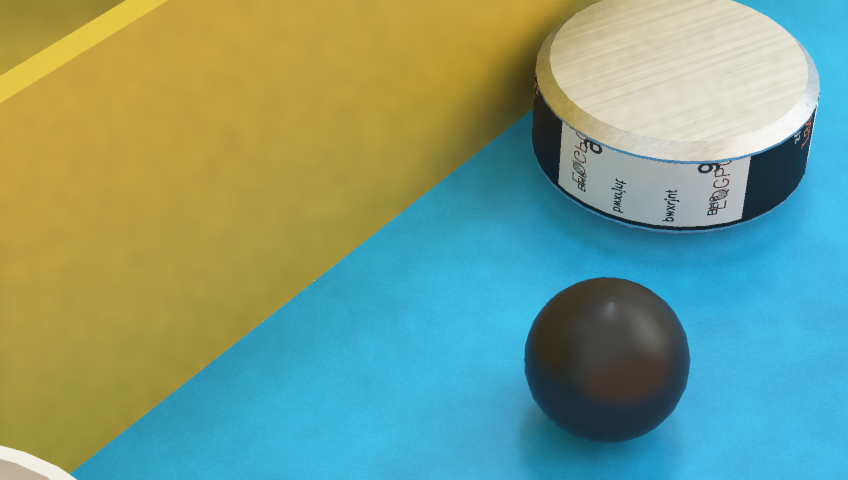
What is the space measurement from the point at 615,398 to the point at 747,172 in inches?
4.12

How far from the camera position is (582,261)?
0.548 metres

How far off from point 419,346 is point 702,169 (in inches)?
3.77

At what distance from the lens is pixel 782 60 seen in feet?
1.851

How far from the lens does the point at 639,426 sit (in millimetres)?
475

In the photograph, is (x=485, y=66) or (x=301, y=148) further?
(x=485, y=66)

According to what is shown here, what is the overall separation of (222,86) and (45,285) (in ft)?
0.218

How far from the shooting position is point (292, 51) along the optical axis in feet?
1.590

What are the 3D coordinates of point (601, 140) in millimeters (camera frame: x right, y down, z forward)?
(51, -29, 541)

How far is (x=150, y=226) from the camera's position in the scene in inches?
18.43

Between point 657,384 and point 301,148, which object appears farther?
point 301,148

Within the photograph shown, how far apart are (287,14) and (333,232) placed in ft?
0.275

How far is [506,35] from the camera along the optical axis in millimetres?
570

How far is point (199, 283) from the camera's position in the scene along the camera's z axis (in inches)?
19.52

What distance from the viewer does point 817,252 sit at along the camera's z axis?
21.73 inches

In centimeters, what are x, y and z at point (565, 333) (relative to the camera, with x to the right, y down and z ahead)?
(3.5, 2.3, 47.1)

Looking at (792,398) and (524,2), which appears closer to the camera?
(792,398)
